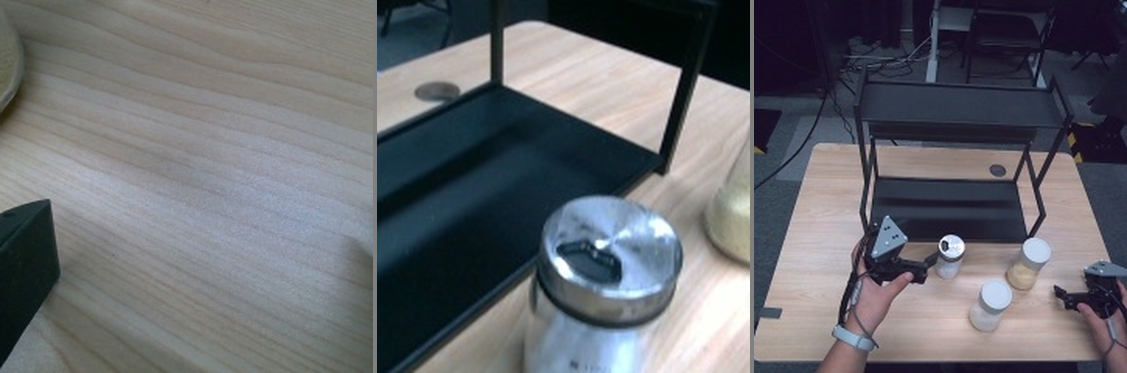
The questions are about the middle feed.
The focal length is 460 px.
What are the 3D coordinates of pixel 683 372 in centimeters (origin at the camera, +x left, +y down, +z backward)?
(-5.5, 8.6, -21.3)

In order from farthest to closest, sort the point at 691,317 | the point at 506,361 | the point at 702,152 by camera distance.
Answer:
the point at 702,152
the point at 691,317
the point at 506,361

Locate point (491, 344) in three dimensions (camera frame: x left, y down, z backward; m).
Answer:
(0.034, 0.075, -0.212)

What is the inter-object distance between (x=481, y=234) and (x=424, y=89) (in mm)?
220

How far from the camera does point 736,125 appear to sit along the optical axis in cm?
42.5

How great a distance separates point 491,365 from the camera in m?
0.202

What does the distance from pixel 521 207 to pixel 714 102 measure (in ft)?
0.853

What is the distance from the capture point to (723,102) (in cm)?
46.2

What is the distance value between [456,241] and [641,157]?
0.530ft

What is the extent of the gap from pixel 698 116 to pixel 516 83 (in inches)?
6.92

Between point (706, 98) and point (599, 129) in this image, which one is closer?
point (599, 129)

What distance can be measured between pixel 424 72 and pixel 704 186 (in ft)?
0.969

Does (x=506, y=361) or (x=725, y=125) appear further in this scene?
(x=725, y=125)

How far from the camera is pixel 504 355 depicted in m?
0.208

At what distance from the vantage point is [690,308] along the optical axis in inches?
9.64

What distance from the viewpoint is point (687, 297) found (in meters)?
0.250

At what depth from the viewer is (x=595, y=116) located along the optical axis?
41.5cm

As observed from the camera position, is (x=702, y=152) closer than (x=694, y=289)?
No

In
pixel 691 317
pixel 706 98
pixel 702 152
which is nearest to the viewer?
pixel 691 317

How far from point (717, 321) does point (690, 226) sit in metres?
0.074

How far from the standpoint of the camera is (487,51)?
52.2cm

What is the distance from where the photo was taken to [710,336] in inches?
9.10

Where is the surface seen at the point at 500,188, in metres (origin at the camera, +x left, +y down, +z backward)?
(0.043, 0.002, -0.305)
